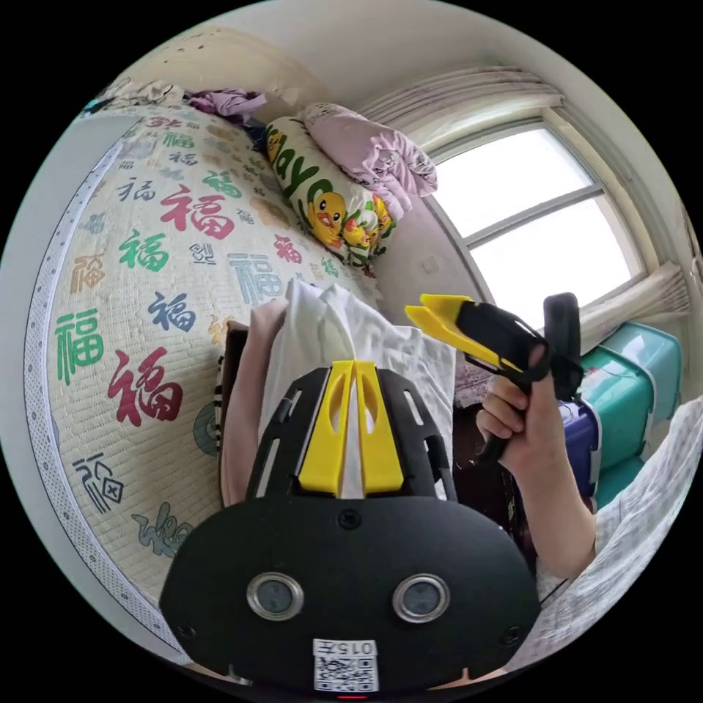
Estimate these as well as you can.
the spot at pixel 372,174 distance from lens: 61.0 cm
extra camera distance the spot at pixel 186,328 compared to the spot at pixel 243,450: 7.5 cm
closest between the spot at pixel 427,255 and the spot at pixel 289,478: the spot at pixel 289,478
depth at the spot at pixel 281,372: 20.4 cm
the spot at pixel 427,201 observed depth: 104.4 cm
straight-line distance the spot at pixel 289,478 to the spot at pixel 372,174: 90.6 cm
